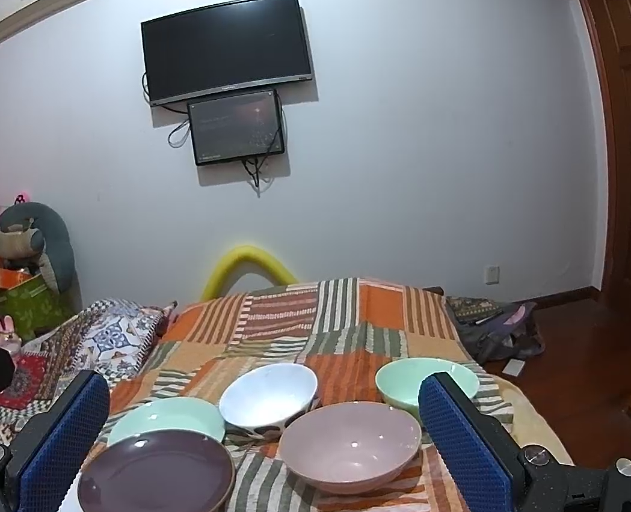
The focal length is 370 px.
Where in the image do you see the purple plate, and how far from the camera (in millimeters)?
(155, 482), 360 millimeters

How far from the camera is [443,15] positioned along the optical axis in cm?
148.2

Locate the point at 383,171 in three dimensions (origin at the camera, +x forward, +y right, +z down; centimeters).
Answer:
(165.6, 31.6, -38.4)

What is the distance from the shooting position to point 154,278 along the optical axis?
170.0 centimetres

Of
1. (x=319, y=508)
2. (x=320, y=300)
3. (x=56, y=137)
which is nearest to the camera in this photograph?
(x=319, y=508)

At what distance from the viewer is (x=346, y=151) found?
162.1 centimetres

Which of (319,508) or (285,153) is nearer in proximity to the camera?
(319,508)

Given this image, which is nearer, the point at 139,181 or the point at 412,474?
the point at 412,474

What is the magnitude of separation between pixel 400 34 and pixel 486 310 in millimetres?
1314

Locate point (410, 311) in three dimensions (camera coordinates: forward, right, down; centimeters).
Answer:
(86.4, 22.9, 13.0)

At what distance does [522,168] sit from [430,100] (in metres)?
0.608

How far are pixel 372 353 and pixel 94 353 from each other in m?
0.669

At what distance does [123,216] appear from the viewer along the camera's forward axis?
1613 millimetres

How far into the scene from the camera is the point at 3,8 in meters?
1.130

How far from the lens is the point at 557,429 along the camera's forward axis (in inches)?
40.50

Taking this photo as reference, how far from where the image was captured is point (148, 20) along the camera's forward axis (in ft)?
4.347

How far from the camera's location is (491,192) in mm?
1717

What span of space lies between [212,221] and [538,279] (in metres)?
1.801
